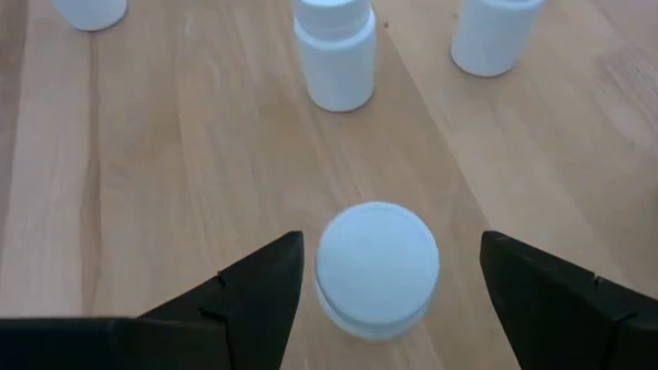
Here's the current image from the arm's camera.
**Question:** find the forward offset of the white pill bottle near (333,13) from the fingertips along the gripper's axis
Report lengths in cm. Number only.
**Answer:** 7.0

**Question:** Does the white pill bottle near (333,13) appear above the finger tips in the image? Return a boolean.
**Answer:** True

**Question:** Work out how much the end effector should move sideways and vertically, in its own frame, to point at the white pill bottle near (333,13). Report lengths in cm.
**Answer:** 2.0 left, then 7.0 up

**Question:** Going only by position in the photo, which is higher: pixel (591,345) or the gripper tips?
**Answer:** The gripper tips

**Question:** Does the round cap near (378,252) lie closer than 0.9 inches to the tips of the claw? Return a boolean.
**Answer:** True

